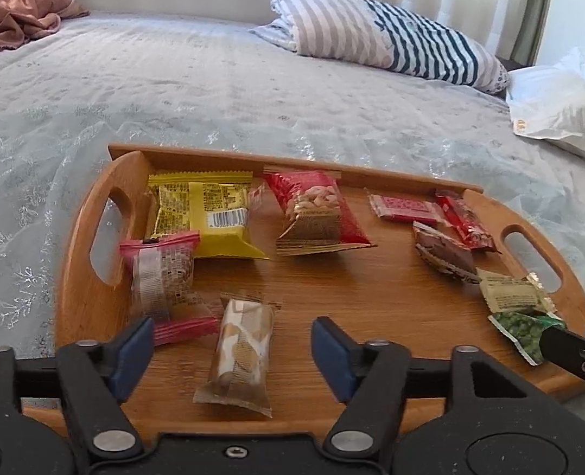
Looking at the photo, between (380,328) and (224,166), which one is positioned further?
(224,166)

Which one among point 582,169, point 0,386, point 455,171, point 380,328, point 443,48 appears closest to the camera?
point 0,386

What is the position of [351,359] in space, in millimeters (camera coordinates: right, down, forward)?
(16, 32, 101)

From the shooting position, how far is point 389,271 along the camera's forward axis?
11.04 inches

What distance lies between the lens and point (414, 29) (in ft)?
4.043

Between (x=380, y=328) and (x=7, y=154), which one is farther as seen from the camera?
(x=7, y=154)

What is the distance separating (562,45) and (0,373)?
195.8cm

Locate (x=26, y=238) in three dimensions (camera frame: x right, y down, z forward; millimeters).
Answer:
(-167, 2, 216)

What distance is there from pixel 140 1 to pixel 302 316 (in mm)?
1573

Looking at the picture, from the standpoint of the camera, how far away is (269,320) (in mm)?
202

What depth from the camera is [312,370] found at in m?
0.198

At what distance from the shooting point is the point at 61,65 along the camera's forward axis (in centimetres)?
58.3

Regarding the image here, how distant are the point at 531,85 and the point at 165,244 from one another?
145.7 centimetres

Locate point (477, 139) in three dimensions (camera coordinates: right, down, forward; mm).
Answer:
(368, -186, 723)

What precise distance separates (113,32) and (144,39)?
151mm

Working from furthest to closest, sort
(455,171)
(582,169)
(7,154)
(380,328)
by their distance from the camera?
(582,169)
(455,171)
(7,154)
(380,328)

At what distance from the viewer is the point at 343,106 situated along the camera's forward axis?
2.127 feet

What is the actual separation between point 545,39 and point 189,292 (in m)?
1.981

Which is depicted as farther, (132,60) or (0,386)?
(132,60)

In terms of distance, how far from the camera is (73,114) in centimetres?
36.6

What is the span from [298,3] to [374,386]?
125.4cm

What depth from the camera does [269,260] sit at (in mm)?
261

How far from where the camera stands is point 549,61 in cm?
141.5
